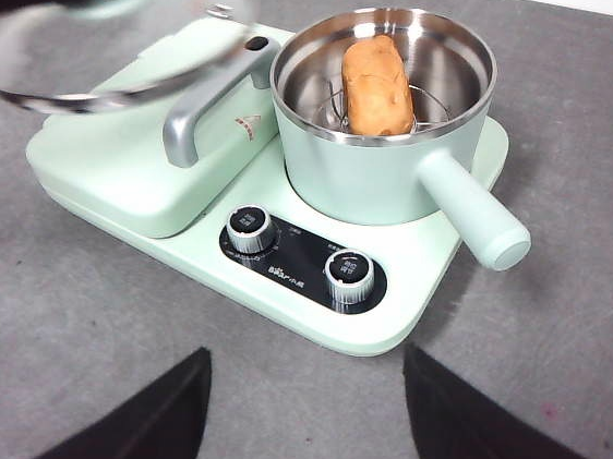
Q: What's the approach distance from the fingertips to the potato?
(1) 15 centimeters
(2) 26 centimeters
(3) 9 centimeters
A: (2) 26 centimeters
Q: What lateral offset separates the potato from the gripper's fingertips?
(1) left: 5 centimeters
(2) right: 5 centimeters
A: (2) right: 5 centimeters
Q: From the gripper's perspective, how far above or below its aim is the potato?
(1) down: 5 centimeters
(2) up: 5 centimeters
A: (2) up: 5 centimeters
